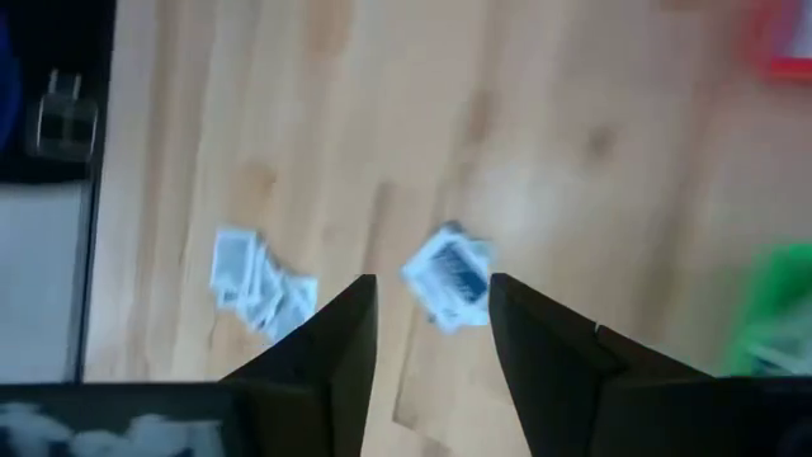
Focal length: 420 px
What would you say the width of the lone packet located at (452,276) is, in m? It measures about 0.053 metres.
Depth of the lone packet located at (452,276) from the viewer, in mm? Around 249 millimetres.
